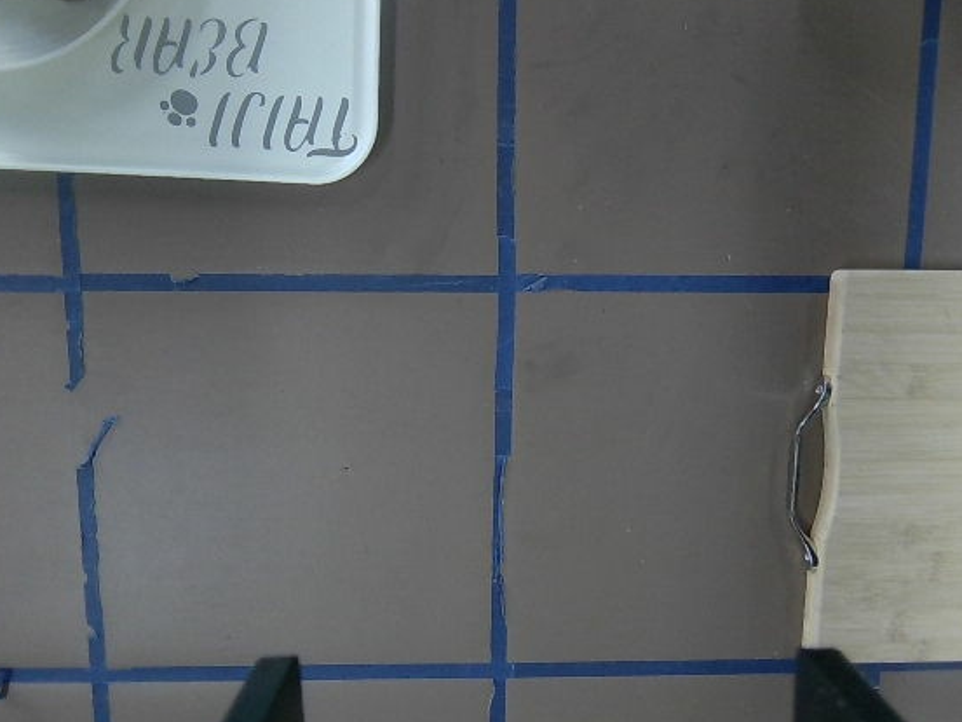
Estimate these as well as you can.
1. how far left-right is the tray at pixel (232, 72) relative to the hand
Left 14.8 centimeters.
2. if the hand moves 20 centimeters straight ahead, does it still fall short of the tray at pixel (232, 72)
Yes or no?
Yes.
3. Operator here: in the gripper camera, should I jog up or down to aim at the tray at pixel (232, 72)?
Up.
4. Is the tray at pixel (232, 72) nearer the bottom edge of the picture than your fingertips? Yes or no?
No.
